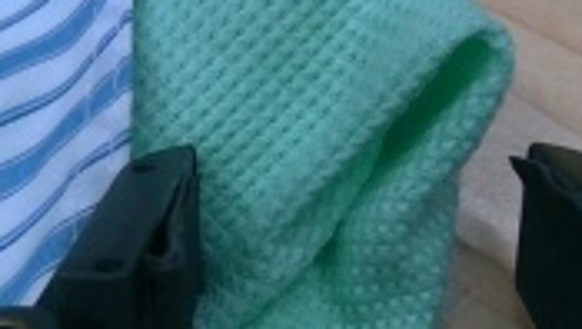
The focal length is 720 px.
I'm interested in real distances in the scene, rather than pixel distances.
- Point <424, 74> and point <271, 4>: distance? Roughly is fine. Write numbers in words.
- Twenty-five millimetres
- Judge whether point <450, 151> lies more than 39 millimetres away from the camera.
- Yes
- What's the distance to point <424, 74> from the camera position? Roughly is fine. Write numbers in words.
- Ninety-four millimetres
- Quick one: depth of point <271, 4>? Roughly is fine. Write numbers in words.
- One hundred three millimetres
- How far off is point <154, 101> from whoever took this picture? Roughly is fine. Write numbers in words.
- One hundred five millimetres
- How far apart are point <28, 234> and point <450, 151> in real space, point to point? Roughly is fine. Write numbers in words.
- Fifty-nine millimetres
